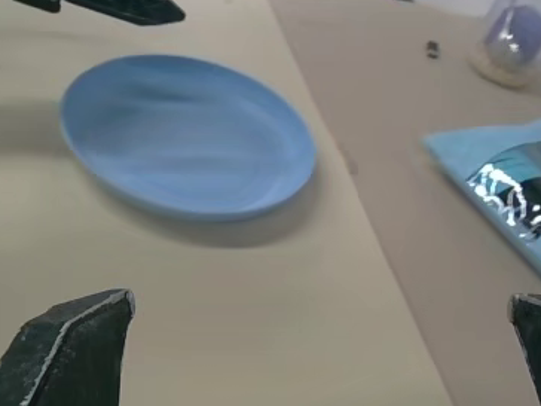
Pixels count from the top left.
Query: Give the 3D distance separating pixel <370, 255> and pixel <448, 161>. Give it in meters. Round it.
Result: Looks like 0.13 meters.
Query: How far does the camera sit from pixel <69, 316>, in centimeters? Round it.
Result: Around 8 centimeters.
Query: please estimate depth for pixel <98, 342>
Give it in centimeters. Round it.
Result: The depth is 8 centimeters.
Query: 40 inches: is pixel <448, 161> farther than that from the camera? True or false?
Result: False.
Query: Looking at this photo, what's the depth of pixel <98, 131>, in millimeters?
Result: Close to 426 millimeters.
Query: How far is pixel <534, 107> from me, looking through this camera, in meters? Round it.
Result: Close to 0.70 meters.
